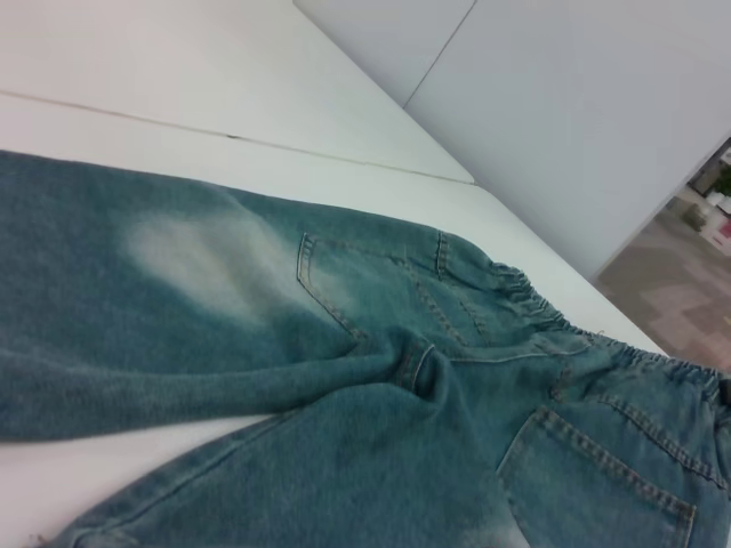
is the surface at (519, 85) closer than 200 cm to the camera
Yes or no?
yes
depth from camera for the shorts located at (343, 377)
34.3 cm
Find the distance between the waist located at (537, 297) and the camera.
63.5 cm
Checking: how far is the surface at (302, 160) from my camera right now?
63.7 cm
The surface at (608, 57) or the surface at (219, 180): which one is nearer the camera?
the surface at (219, 180)
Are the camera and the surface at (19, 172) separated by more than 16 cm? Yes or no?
yes
